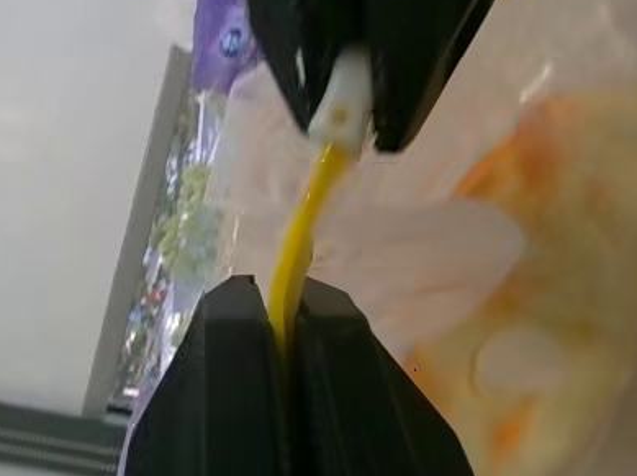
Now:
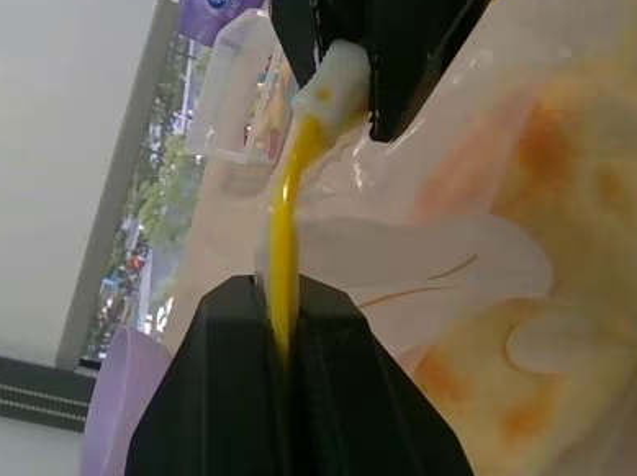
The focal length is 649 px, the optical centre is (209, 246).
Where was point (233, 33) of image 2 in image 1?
[247, 84]
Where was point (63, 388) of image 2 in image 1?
[91, 437]
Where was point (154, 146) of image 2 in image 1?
[171, 178]
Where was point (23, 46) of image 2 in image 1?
[39, 95]
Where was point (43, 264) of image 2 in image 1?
[66, 310]
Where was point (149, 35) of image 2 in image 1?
[163, 76]
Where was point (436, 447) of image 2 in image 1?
on the gripper
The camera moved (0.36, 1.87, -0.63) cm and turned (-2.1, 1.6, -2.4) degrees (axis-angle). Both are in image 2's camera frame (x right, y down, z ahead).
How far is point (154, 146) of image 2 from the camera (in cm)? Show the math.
In image 1: (171, 178)
Lens distortion: small
Without the rotation = (171, 178) rotated by (2.1, -1.6, 2.4) degrees = (156, 152)
Shift in y = 152 - 146 = 6 px, too small to triangulate
Depth ≈ 76.5 cm
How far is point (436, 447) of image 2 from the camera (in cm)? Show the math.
In image 1: it moves with the camera, so can't triangulate
Depth ≈ 6.3 cm
